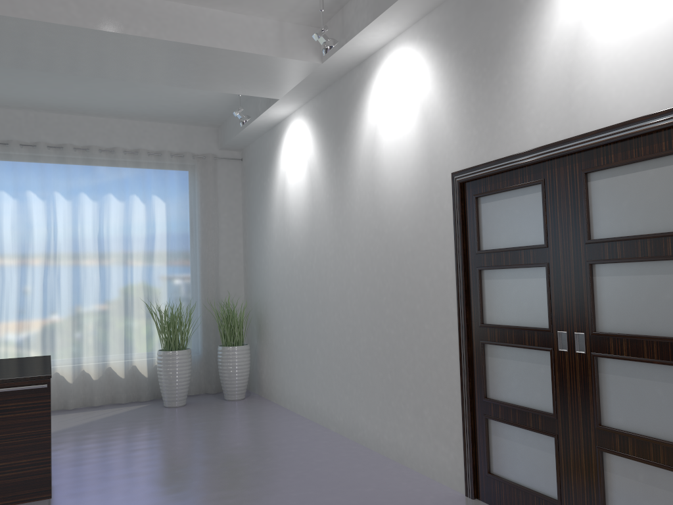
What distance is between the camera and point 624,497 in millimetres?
2713

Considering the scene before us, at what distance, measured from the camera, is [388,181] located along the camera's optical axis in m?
4.50

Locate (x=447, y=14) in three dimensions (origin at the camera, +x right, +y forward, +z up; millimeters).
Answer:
(728, 3832, 1566)

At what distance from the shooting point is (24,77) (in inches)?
227

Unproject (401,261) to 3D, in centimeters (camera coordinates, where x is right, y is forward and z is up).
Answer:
(48, 435, -7)

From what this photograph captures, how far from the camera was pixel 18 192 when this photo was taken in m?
6.64

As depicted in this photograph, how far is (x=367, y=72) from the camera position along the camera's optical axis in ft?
15.7

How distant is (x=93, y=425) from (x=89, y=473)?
1.71 metres

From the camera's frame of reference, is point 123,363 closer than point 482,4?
No

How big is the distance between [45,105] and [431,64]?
4.80 m

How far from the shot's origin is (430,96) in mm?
4008

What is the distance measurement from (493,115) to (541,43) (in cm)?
48

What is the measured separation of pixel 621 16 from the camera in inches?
105

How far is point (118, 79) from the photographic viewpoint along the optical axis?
5069 mm

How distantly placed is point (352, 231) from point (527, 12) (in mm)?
2351

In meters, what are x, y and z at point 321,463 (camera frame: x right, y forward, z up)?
(-0.12, 4.44, -1.61)

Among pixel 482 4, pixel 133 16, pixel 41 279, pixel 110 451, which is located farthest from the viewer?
pixel 41 279

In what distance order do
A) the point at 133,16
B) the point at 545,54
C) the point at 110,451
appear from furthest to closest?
the point at 110,451, the point at 133,16, the point at 545,54

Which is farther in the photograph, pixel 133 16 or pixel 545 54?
pixel 133 16

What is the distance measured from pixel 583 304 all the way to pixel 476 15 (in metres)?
1.87

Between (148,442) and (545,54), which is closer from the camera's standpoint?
(545,54)

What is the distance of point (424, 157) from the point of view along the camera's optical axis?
4068 mm

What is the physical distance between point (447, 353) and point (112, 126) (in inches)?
211
